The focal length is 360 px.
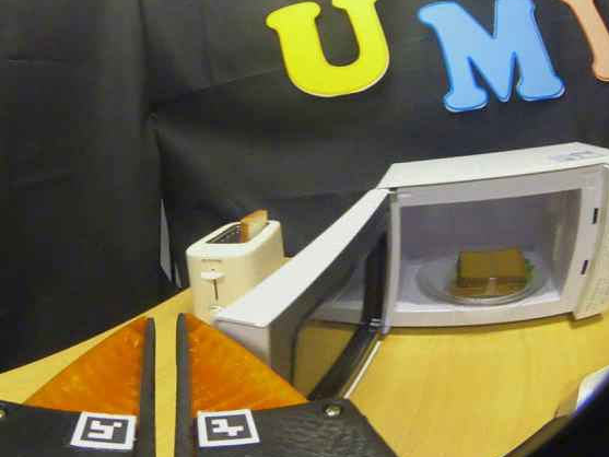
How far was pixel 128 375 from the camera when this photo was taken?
0.096m

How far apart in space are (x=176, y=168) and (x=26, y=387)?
2.814 feet

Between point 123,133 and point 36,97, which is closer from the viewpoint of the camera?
point 36,97

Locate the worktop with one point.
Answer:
(473, 406)

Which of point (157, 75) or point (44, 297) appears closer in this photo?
point (44, 297)

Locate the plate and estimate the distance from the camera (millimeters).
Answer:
(446, 284), 583 millimeters

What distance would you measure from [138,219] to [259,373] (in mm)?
994

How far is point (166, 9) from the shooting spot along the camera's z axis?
89.8cm

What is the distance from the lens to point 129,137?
92.3 cm

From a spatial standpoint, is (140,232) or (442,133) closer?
(442,133)

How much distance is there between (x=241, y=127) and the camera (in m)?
0.957

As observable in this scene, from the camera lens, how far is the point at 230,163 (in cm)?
99.9

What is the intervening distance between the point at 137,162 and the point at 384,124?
2.336 feet

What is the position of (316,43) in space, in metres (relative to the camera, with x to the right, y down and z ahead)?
(0.069, -0.535, 0.824)

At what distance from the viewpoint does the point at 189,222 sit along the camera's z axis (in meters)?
1.095

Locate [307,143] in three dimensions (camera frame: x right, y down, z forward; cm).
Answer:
(1.5, -24.9, 92.1)

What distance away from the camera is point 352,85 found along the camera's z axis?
0.836 meters

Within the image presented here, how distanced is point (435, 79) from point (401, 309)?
23.46 inches

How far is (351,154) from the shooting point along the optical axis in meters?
0.894
